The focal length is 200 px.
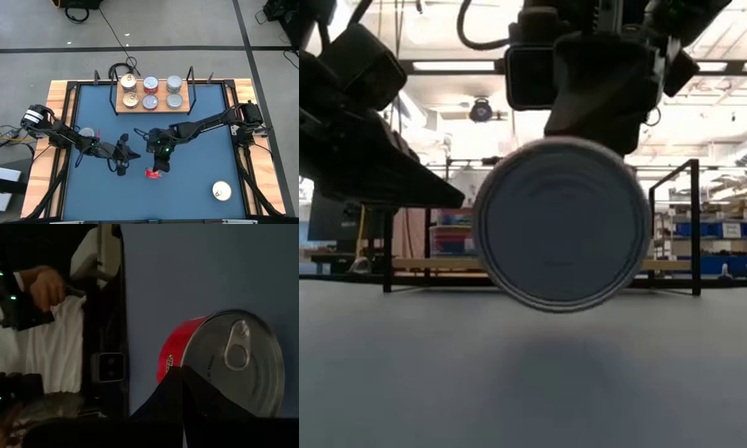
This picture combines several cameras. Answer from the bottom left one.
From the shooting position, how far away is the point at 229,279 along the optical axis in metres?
0.192

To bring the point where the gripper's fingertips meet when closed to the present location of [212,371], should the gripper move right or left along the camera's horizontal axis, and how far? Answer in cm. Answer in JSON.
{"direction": "right", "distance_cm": 2.1}

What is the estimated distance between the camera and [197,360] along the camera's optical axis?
0.114 metres

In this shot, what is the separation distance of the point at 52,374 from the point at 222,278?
0.639 metres

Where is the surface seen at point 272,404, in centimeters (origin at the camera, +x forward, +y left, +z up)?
(12.6, -8.0, -4.5)

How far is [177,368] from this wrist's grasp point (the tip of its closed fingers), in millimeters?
13

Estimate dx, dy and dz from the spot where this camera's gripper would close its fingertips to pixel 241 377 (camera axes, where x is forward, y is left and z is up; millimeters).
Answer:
(14, -41, -6)

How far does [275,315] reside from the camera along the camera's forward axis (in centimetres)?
15.8

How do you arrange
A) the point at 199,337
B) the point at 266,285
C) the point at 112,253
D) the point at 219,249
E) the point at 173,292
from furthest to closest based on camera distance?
the point at 112,253 > the point at 173,292 > the point at 219,249 > the point at 266,285 > the point at 199,337

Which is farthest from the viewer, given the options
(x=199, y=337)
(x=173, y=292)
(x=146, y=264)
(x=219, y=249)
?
(x=146, y=264)

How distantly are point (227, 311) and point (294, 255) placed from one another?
0.283ft

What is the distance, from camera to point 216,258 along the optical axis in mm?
205

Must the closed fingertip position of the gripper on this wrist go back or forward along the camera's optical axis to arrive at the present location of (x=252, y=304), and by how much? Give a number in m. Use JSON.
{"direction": "forward", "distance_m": 0.065}

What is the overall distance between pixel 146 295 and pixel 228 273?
0.129 meters

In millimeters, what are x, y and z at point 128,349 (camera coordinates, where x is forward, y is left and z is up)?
(322, 32, -21)

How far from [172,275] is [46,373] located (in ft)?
1.927

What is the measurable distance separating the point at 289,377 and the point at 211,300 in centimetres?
9.9

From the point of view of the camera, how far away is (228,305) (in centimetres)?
19.1

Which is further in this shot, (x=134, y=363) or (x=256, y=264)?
(x=134, y=363)

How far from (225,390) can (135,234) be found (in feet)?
0.954

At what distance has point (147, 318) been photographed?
0.288 meters

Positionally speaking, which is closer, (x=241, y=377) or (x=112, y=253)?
(x=241, y=377)

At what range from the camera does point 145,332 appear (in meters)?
0.289

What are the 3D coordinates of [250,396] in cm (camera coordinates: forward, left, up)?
(12.4, -6.4, -3.8)

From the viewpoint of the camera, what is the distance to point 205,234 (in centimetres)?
21.7

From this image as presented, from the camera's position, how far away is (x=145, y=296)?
0.295m

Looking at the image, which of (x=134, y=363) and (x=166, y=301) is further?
(x=134, y=363)
